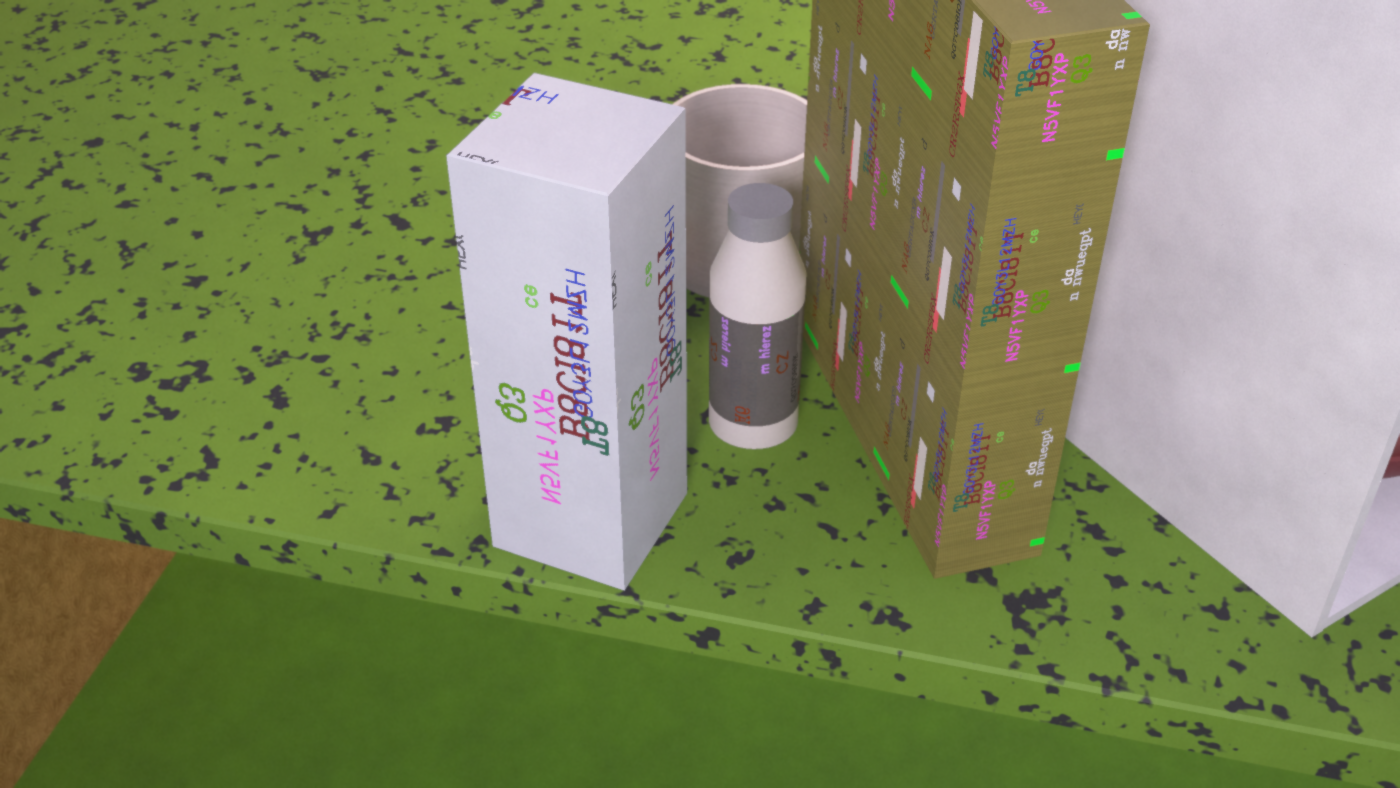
what depth is the bottle @ (756, 321) at 0.741 m.
Which is nearest the camera out of the box @ (577, 320) and the spot at pixel (4, 669)? The box @ (577, 320).
Can you tell me whether the spot at pixel (138, 216) or the spot at pixel (1151, 601) is closer to the camera? The spot at pixel (1151, 601).
